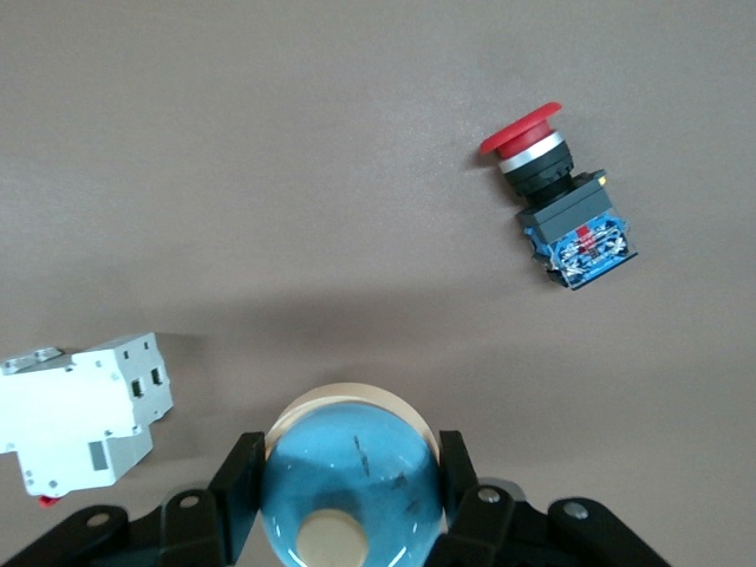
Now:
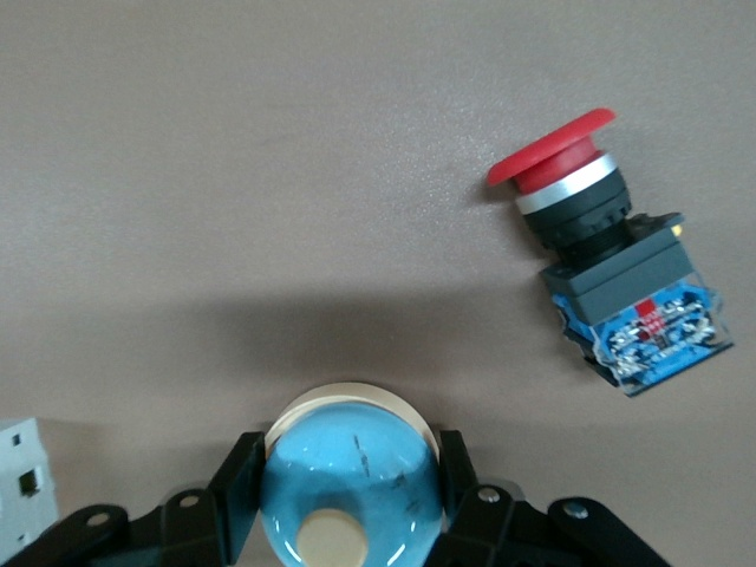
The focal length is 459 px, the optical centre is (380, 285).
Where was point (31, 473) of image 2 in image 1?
[156, 369]
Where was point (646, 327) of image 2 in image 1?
[583, 244]
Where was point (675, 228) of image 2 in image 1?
[600, 179]
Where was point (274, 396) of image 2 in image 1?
[331, 309]
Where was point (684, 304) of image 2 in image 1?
[607, 228]
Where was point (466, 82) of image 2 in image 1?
[463, 82]
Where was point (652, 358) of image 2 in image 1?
[587, 264]
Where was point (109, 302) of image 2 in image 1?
[208, 245]
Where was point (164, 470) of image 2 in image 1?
[251, 367]
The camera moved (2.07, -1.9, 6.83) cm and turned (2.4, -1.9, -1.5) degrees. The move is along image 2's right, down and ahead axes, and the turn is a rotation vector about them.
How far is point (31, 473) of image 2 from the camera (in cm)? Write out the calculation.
Match in image 1: (156, 369)
Lens distortion: small
With the camera's turn undone = (156, 369) rotated by (-2.4, 1.9, 1.5) degrees = (170, 382)
Disparity in x = 170 - 31 = 139 px
Pixels from centre = 170 - 380 = -210 px
Depth = (focal length * move right - pixels from centre * move ahead) / disparity = (459 * 2.07 - (-210) * 6.83) / 139 = (950.13 - (-1434.3)) / 139 = 2384.43 / 139 = 17.2 cm
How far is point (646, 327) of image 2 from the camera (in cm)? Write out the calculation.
Match in image 1: (583, 244)
Lens distortion: small
With the camera's turn undone = (583, 244) rotated by (-2.4, 1.9, 1.5) degrees = (602, 268)
Disparity in y = 268 - 327 = -59 px
Pixels from centre = 268 - 285 = -17 px
Depth = (focal length * move down - pixels from centre * move ahead) / disparity = (459 * (-1.9) - (-17) * 6.83) / (-59) = (-872.1 - (-116.11)) / (-59) = -755.99 / (-59) = 12.8 cm
